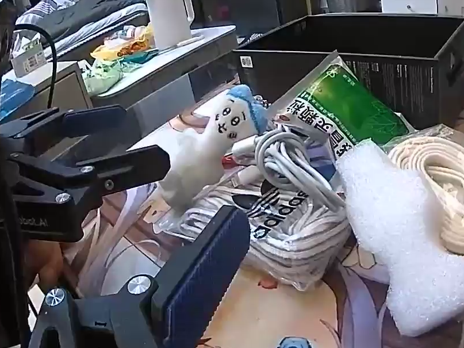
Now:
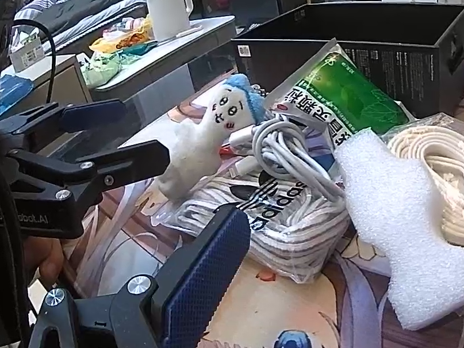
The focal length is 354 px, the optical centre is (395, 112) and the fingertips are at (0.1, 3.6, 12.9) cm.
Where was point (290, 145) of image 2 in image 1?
[291, 155]
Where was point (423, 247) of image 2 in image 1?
[421, 255]
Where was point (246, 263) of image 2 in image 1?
[247, 270]
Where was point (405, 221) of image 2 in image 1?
[403, 230]
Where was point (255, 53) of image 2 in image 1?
[257, 64]
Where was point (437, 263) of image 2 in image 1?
[434, 271]
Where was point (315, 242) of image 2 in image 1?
[316, 250]
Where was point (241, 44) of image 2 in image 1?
[243, 54]
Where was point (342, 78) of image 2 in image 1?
[343, 90]
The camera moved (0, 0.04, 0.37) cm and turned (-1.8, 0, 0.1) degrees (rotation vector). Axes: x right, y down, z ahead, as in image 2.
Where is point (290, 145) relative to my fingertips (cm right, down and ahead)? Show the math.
Match in image 1: (291, 155)
Lens distortion: small
Corrected for the turn = (291, 155) rotated by (1.8, 0, -0.1) degrees = (291, 144)
Parallax in x = 291 − 290 = 1 px, too small to triangulate
Depth by eye ≈ 18.7 cm
Right of the camera ≈ -5.8 cm
Down from the camera ≈ 1.8 cm
Offset = (right, down, depth) − fingertips = (-5.8, 1.8, 18.7) − (0.1, 3.6, 12.9) = (-5.9, -1.8, 5.8) cm
Is that point where the fingertips would close? no
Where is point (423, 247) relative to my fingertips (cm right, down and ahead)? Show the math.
Match in image 1: (421, 255)
Lens distortion: small
Corrected for the turn = (421, 255) rotated by (1.8, 0, -0.1) degrees = (421, 242)
Parallax in y = 242 − 247 = -5 px, too small to triangulate
Depth by eye ≈ 13.1 cm
Right of the camera ≈ 1.1 cm
Down from the camera ≈ 5.3 cm
Offset = (right, down, depth) − fingertips = (1.1, 5.3, 13.1) − (0.1, 3.6, 12.9) = (1.0, 1.7, 0.2) cm
Is that point where the fingertips would close? maybe
